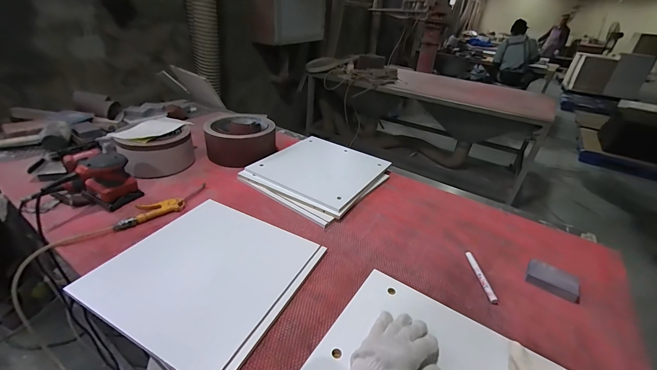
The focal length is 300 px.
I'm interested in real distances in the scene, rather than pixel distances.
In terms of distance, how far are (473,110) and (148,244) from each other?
251.3 centimetres

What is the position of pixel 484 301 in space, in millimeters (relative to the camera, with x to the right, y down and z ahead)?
(337, 251, 639)

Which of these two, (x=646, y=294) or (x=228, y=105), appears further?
(x=228, y=105)

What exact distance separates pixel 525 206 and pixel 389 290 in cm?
242.5

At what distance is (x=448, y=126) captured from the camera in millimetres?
2610

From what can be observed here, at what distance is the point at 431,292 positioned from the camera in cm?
66.2

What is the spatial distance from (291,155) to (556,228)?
0.894 meters

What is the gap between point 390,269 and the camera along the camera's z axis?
2.306 ft

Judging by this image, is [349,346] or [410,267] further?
[410,267]

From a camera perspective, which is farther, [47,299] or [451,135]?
[451,135]

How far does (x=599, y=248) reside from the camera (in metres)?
0.816

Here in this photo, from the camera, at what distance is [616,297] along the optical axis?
26.45 inches

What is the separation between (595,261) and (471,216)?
1.006ft

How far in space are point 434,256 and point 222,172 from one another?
725mm

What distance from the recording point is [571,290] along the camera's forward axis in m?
0.665

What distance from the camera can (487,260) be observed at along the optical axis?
74.9 cm

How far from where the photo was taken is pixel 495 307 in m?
0.631

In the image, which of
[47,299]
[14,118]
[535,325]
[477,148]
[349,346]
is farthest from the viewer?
[477,148]

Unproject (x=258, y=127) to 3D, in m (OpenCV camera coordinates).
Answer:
(-0.274, -0.223, 1.151)

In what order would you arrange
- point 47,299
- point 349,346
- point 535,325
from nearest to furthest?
1. point 349,346
2. point 535,325
3. point 47,299

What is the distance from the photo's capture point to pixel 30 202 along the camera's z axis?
779 millimetres

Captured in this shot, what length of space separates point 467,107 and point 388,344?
2497 millimetres

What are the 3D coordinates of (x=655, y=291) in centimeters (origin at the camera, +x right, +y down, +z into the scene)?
(175.6, 57.0, 159.1)
